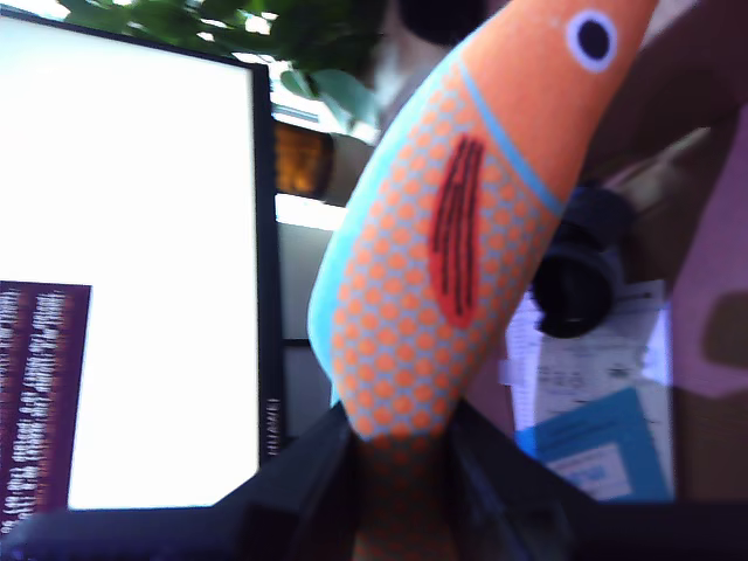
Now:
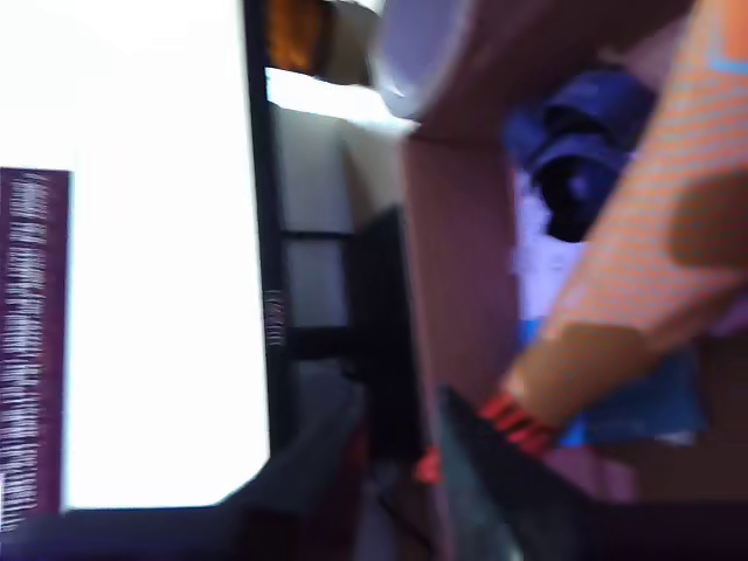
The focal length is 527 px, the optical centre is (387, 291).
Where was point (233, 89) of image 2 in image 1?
[243, 212]
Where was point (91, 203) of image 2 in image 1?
[105, 316]
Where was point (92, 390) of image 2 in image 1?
[89, 502]
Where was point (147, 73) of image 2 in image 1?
[167, 198]
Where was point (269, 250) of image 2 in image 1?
[269, 359]
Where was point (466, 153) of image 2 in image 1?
hidden
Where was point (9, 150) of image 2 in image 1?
[34, 266]
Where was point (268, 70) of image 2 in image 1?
[276, 196]
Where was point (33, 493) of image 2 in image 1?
out of view
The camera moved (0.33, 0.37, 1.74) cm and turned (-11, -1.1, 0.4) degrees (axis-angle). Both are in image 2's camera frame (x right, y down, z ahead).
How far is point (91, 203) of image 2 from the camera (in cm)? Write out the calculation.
Same point in image 1: (105, 316)
Lens distortion: small
Corrected for the turn = (105, 316) rotated by (11, 1.1, -0.4) degrees = (115, 216)
Shift in x = 115 - 91 = 24 px
Pixels from centre = 115 - 387 = -272 px
Depth = (focal length * move right - pixels from centre * move ahead) / shift = (527 * 0.33 - (-272) * 1.74) / 24 = (173.91 - (-473.28)) / 24 = 647.19 / 24 = 27.0 cm
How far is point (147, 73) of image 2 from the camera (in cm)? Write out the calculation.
Same point in image 1: (167, 198)
Lens distortion: small
Corrected for the turn = (167, 198) rotated by (11, 1.1, -0.4) degrees = (166, 91)
Shift in x = 166 - 147 = 19 px
Pixels from centre = 166 - 387 = -221 px
Depth = (focal length * move right - pixels from centre * move ahead) / shift = (527 * 0.33 - (-221) * 1.74) / 19 = (173.91 - (-384.54)) / 19 = 558.45 / 19 = 29.4 cm
